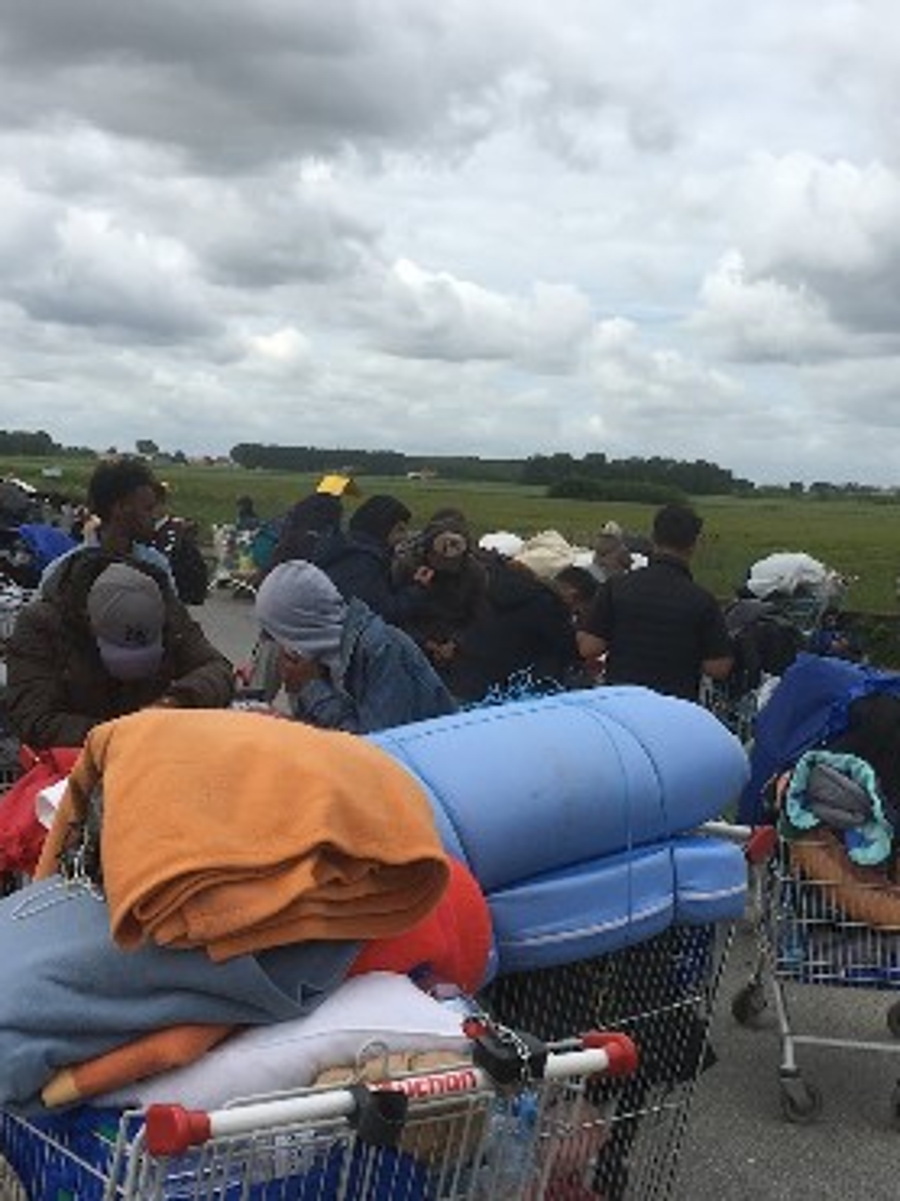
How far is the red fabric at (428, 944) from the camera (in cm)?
317.6
